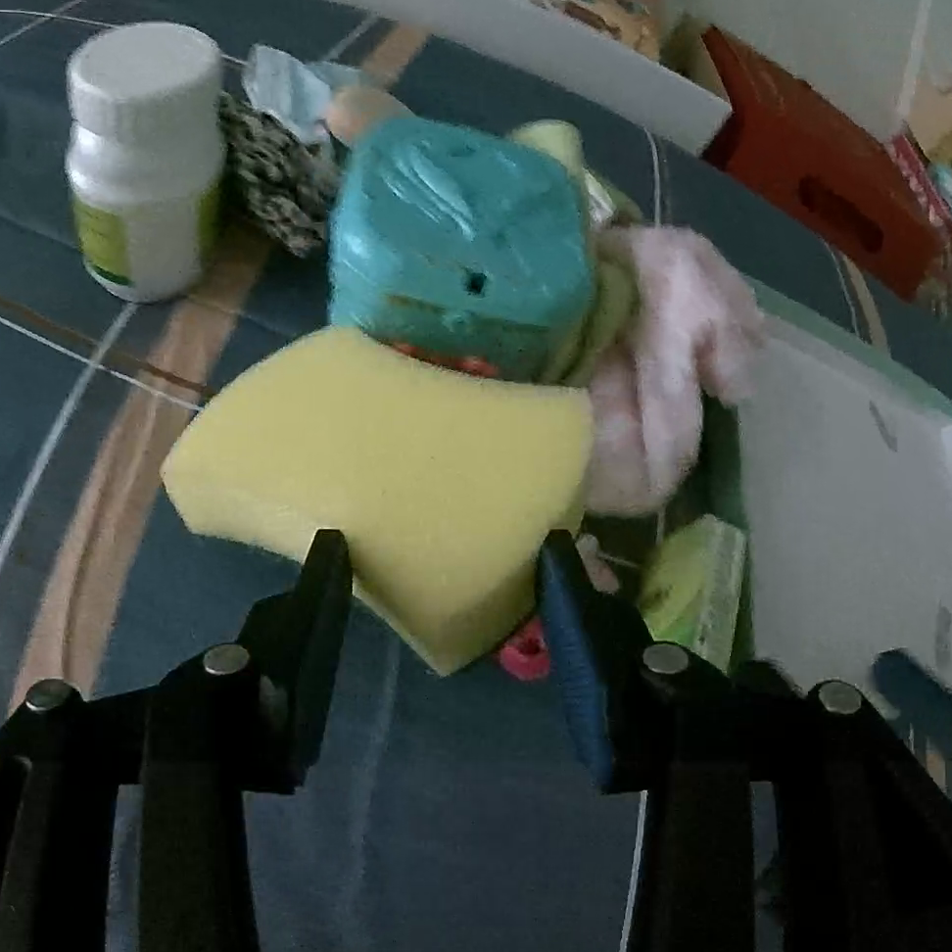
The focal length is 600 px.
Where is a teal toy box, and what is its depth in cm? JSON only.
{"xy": [459, 239], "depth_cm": 16.7}
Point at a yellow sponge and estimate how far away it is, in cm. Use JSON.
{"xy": [380, 465], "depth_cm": 13.3}
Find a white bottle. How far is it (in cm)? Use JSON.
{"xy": [147, 161], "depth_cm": 16.4}
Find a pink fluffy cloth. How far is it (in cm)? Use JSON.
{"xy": [666, 387], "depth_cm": 19.7}
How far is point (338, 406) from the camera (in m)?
0.144
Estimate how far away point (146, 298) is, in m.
0.216
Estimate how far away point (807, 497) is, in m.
0.270
